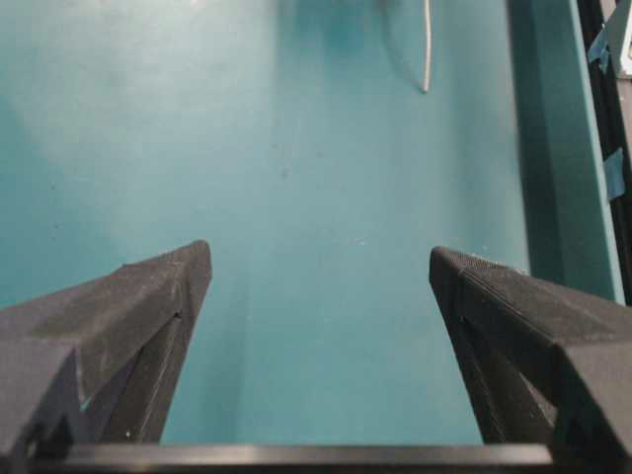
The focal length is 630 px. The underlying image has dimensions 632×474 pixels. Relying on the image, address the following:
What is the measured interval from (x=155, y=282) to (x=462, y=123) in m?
0.196

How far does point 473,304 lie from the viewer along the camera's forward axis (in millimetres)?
135

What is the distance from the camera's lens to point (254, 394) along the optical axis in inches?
8.94

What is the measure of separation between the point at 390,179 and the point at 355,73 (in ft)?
0.188

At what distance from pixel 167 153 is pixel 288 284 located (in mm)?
79

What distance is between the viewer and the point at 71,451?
86 mm

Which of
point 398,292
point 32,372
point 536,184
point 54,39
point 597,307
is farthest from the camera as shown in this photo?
point 54,39

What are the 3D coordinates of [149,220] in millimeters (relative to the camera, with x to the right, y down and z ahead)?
(-63, -5, 255)

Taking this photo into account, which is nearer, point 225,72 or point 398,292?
point 398,292

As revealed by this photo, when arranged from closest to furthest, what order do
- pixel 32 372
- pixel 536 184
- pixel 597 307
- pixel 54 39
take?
pixel 32 372 < pixel 597 307 < pixel 536 184 < pixel 54 39

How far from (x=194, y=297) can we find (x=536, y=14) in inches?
9.70

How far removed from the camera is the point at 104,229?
9.96 inches

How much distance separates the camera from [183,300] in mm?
141

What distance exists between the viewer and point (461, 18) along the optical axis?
12.11 inches

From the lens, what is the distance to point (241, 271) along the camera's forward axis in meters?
0.247

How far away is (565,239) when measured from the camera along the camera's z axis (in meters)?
0.258

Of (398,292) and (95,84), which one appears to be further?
(95,84)

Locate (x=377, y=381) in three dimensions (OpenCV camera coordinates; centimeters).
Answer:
(2.6, 5.5, 23.1)

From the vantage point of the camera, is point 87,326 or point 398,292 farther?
point 398,292

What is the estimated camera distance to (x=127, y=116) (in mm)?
276

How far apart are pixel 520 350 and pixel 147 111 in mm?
212

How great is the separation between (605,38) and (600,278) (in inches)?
3.94

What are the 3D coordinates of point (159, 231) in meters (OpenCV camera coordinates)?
(-0.059, 0.000, 0.253)
